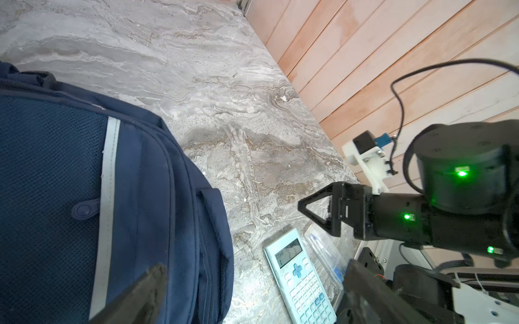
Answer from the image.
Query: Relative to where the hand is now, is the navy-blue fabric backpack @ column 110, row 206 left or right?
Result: left
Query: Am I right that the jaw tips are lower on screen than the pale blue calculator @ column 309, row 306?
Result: no
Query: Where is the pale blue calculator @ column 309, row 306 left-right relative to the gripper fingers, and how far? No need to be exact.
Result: right: 0.09 metres
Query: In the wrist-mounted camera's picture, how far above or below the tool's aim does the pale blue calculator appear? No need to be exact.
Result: down: 0.24 metres
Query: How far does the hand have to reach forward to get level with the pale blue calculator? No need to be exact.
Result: 0.11 metres
